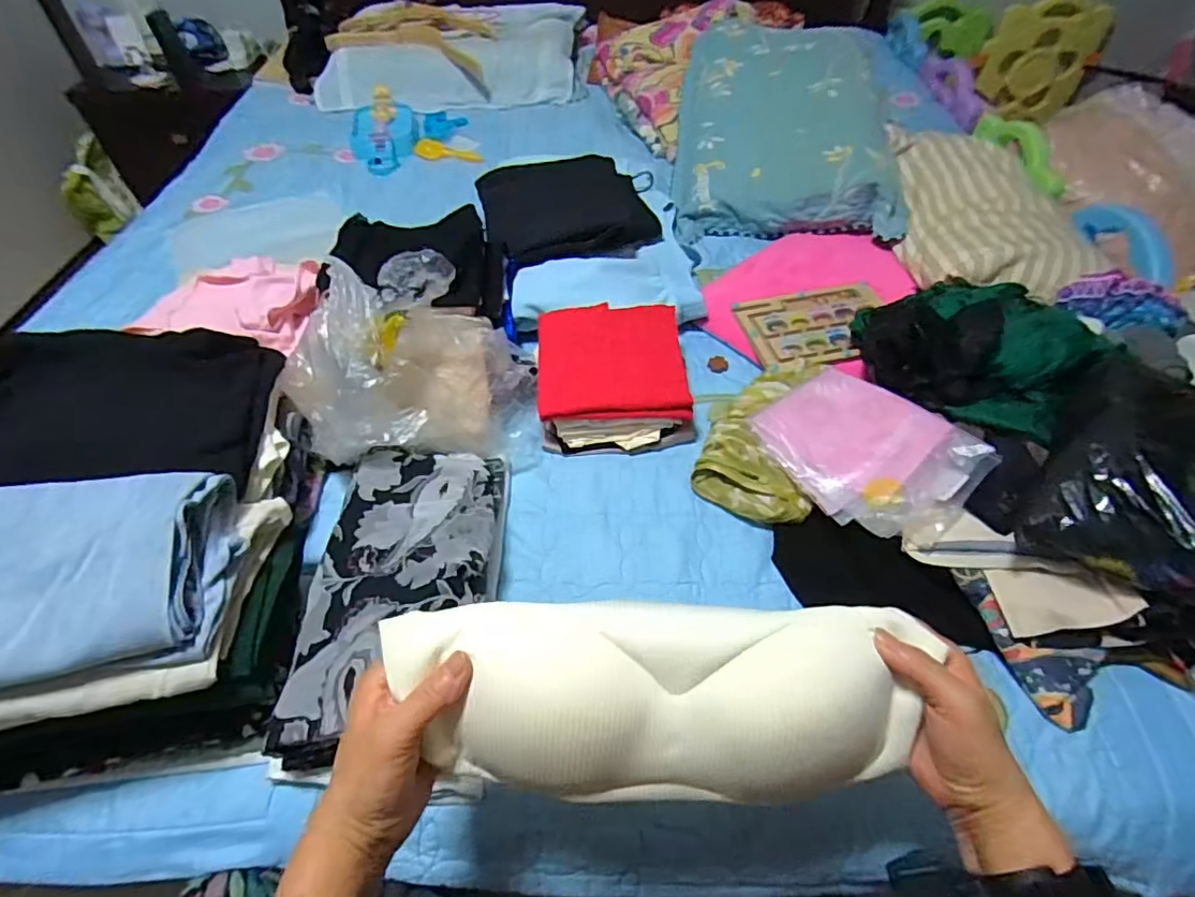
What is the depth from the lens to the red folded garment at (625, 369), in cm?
78.4
